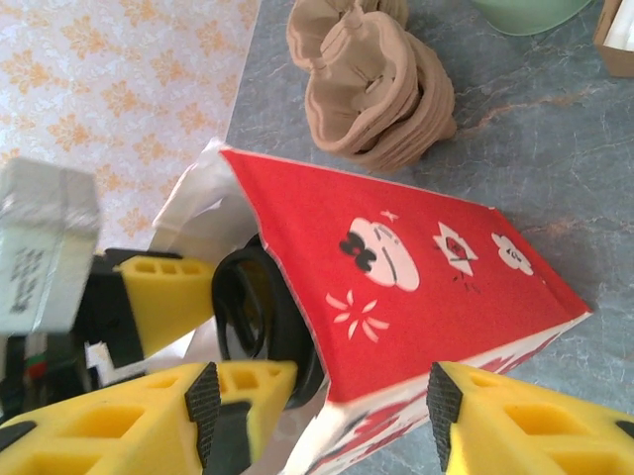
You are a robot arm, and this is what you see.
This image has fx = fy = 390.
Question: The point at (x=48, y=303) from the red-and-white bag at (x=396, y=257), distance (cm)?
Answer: I get 13.1 centimeters.

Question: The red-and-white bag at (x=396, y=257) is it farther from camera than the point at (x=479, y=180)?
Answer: No

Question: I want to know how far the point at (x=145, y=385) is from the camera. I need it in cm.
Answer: Estimated at 7.7 centimeters.

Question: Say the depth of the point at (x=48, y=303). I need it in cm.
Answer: It's 11.3 centimeters away.

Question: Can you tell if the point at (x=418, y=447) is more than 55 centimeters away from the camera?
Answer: No

